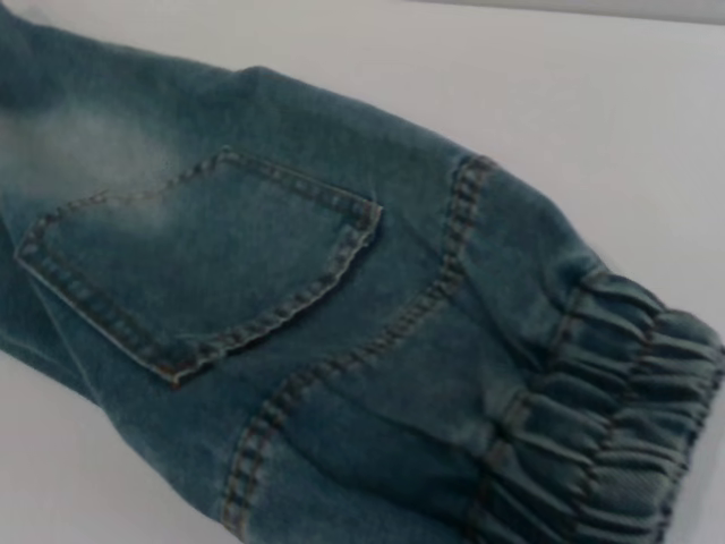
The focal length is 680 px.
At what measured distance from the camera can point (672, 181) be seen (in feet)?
0.931

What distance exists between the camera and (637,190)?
28.5 cm

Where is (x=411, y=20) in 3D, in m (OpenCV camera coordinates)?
(0.023, -0.142, 0.387)

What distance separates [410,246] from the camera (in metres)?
0.283

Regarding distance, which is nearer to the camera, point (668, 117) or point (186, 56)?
point (668, 117)

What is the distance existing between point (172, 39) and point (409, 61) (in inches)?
6.18

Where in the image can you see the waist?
[612, 431]

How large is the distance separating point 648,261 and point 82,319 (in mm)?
225

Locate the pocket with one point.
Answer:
(194, 261)

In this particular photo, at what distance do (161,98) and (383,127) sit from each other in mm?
125

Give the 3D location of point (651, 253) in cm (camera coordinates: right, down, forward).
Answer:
(10.9, -0.8, 26.6)

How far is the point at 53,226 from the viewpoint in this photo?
0.309 metres

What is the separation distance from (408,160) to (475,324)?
8.5 cm

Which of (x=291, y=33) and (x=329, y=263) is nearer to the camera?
(x=329, y=263)

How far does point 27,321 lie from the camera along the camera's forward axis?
0.964ft

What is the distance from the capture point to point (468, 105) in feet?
1.109

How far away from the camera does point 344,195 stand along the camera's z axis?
0.302m

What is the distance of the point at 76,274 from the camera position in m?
0.292
